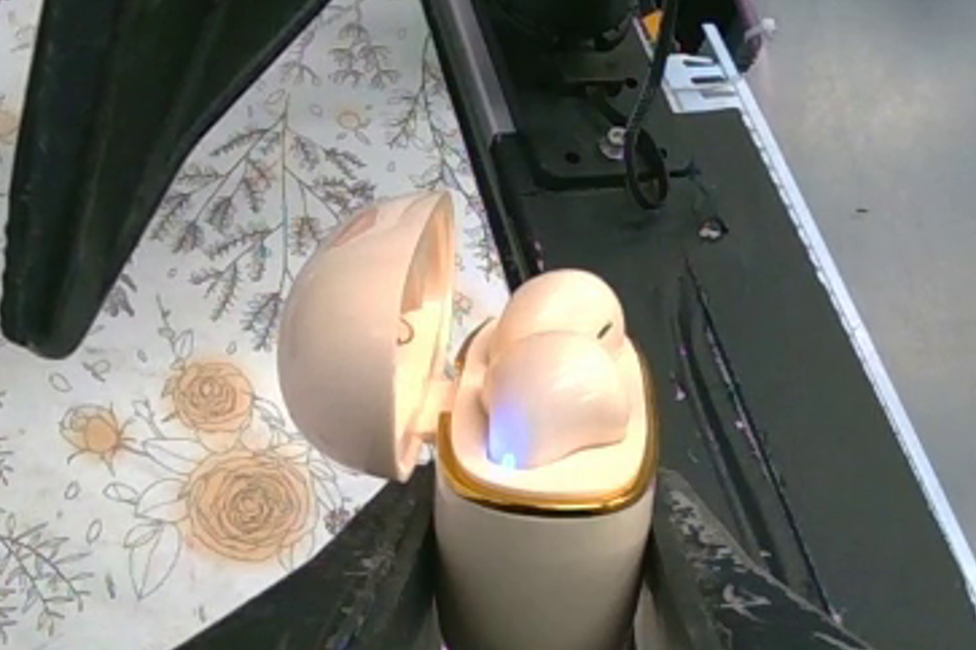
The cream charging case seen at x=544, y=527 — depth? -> Close to 11 centimeters.
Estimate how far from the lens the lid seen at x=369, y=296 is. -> About 11 centimeters from the camera.
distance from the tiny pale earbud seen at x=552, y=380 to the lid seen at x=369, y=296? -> I'd say 2 centimeters.
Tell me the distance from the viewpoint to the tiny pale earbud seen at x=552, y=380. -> 11 centimeters, roughly.
